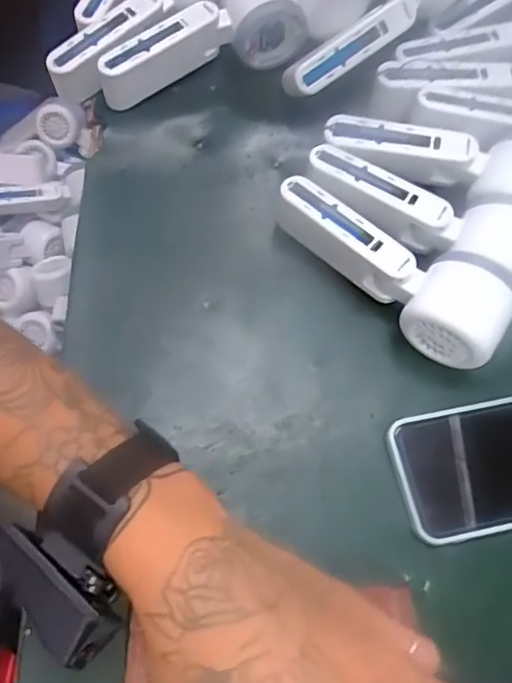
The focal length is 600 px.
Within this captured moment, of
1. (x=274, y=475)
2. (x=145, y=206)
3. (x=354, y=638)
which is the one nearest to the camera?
(x=354, y=638)

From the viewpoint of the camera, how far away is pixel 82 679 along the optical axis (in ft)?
1.06

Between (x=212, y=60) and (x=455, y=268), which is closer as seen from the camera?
(x=455, y=268)

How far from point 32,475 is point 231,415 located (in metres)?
0.14

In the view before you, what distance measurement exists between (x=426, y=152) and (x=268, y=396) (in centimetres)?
19.6

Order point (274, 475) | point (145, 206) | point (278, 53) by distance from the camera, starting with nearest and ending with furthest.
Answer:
point (274, 475) < point (145, 206) < point (278, 53)

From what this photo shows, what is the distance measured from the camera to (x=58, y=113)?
707 mm

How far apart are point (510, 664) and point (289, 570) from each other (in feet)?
0.54

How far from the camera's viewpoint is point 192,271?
41.3cm

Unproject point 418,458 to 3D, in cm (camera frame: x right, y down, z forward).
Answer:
(9.8, 7.0, 37.5)

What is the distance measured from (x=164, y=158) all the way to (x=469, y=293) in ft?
0.76

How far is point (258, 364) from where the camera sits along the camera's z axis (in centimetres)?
39.2

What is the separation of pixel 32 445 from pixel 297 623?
140mm

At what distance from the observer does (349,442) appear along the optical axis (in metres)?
0.38

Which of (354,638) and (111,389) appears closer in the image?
(354,638)

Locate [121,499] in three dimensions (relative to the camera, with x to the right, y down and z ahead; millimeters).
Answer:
(-60, 69, 263)

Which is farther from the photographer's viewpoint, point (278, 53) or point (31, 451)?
point (278, 53)

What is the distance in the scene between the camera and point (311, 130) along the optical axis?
440 millimetres

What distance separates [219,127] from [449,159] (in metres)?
0.17

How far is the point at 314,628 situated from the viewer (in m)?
0.25

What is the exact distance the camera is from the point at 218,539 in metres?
0.27

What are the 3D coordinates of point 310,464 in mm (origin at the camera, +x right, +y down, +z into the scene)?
(33, 75, 375)

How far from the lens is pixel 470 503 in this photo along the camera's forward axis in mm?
364
